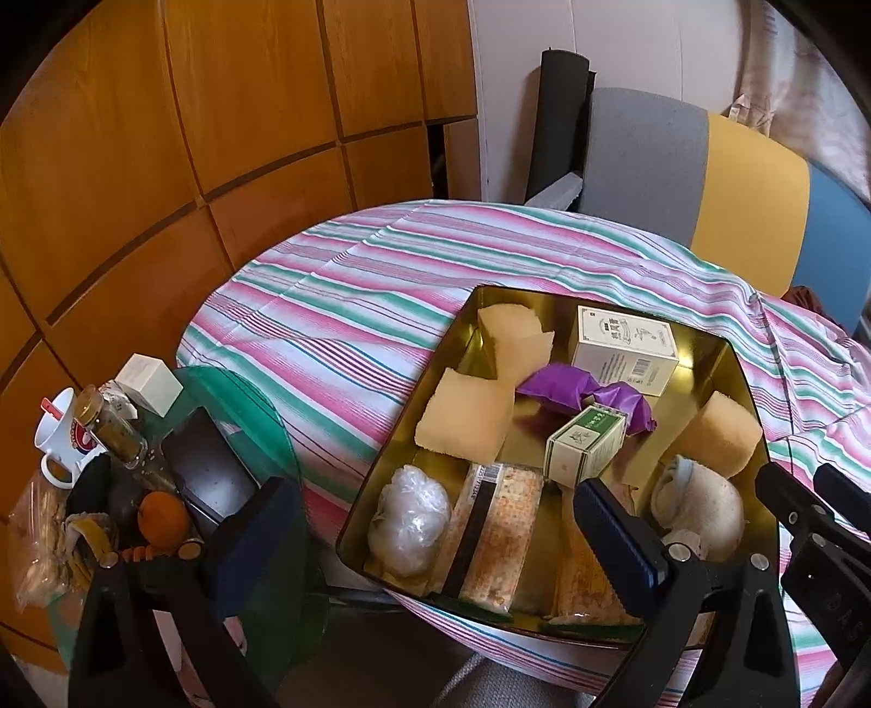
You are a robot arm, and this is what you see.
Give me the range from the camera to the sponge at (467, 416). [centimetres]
22.0 cm
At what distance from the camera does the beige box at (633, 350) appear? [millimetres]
239 mm
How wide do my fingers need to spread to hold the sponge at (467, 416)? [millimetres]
58 mm
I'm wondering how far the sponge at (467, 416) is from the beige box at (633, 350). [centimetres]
15.2 cm
